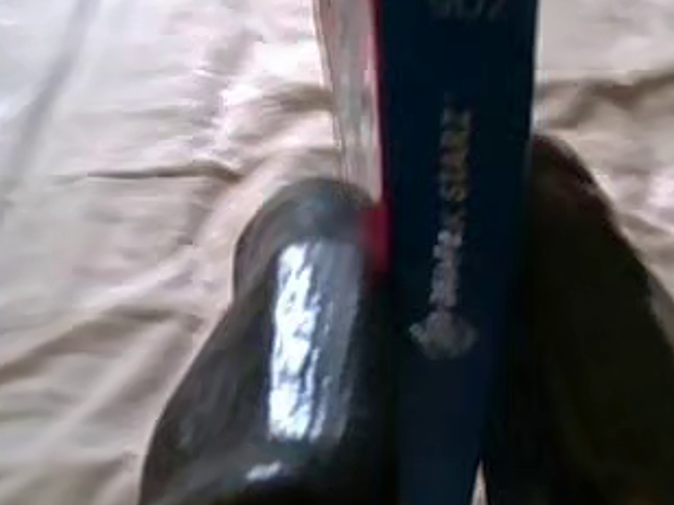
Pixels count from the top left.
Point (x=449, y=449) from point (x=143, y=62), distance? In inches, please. 26.4 inches
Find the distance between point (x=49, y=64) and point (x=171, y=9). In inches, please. 4.4 inches
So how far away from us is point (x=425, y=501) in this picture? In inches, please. 3.4 inches
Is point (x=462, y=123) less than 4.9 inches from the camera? Yes
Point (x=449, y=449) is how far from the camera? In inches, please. 3.2 inches
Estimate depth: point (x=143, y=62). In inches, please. 27.9 inches
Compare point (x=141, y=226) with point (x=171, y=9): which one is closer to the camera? Point (x=141, y=226)
